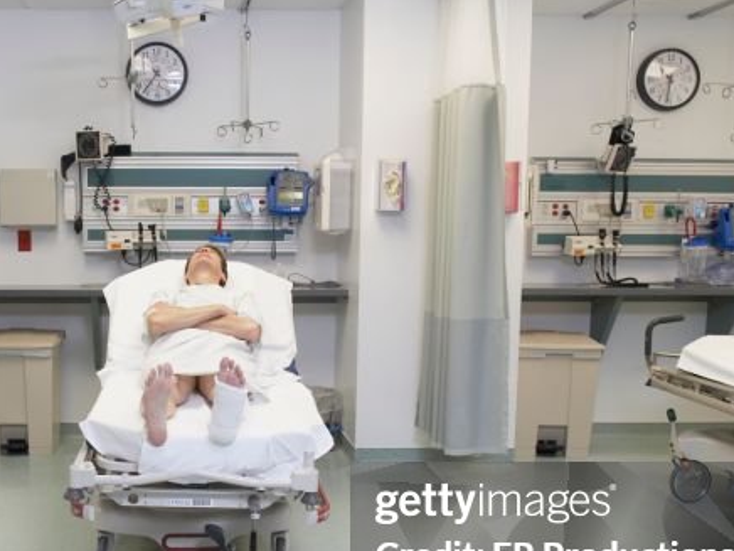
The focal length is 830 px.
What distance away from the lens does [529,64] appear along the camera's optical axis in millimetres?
5418

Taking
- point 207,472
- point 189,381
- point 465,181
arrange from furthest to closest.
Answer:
point 465,181, point 189,381, point 207,472

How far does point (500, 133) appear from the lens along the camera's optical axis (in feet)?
16.0

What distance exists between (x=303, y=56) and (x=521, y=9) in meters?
1.40

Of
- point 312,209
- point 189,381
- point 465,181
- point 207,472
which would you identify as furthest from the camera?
point 312,209

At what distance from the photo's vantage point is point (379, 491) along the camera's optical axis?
4.69 metres

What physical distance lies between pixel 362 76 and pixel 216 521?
3.11m

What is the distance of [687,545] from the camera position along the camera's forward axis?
4.23 meters

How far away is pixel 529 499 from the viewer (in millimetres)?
4817

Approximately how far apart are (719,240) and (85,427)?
4.82 meters

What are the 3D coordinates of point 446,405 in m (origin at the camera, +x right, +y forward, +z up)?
(0.43, 4.88, -0.74)

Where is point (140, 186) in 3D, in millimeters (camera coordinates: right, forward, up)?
(-1544, 5535, 614)

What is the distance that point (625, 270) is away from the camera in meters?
6.38

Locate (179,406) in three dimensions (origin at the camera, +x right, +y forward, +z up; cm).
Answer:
(-79, 338, -55)

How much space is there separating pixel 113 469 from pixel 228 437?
499mm

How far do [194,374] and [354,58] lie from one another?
108 inches

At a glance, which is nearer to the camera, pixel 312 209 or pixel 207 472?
pixel 207 472

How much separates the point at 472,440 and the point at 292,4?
3009 millimetres

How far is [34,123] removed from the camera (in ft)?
17.8

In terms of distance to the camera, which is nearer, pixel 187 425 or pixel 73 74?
pixel 187 425

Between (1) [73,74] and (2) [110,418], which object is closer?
(2) [110,418]

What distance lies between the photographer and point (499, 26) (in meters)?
5.02

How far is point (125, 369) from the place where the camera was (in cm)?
370
